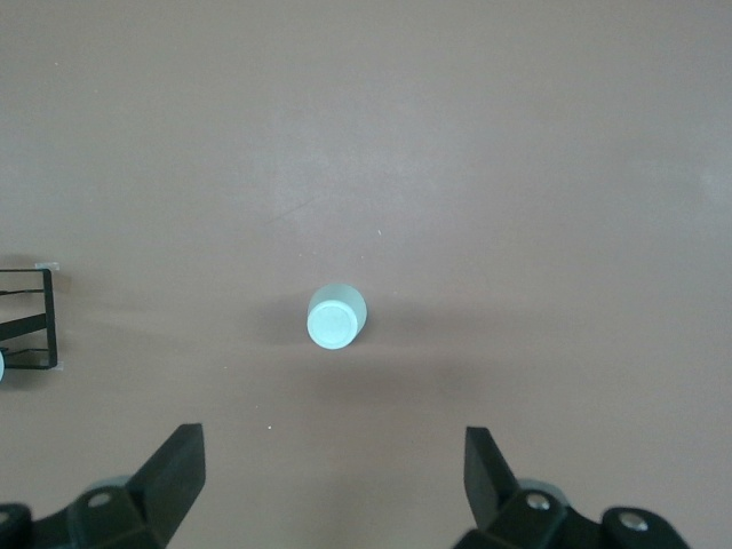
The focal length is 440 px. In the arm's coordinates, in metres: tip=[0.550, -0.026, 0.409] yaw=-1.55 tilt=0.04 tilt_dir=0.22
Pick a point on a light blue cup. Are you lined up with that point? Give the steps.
Light blue cup: at (336, 311)
Spot straight below the gripper: (359, 303)
Gap right in the image ~ -0.025 m
Gap up in the image ~ -0.002 m
Image right, in the arm's axes = (cos(yaw), sin(yaw)) = (cos(-1.55), sin(-1.55)) = (0.021, -1.000)
Image up, in the arm's axes = (-sin(yaw), cos(yaw)) = (1.000, 0.021)
Move = gap right * image right + gap up * image up = -0.025 * (0.021, -1.000) + (-0.002) * (1.000, 0.021) = (-0.003, 0.025) m
Goal = tip + move = (0.550, -0.026) + (-0.003, 0.025) = (0.547, -0.001) m
Distance to move = sqrt((-0.003)**2 + 0.025**2) = 0.025 m
Lined up (within 0.02 m)? 0.025 >= 0.02, so no
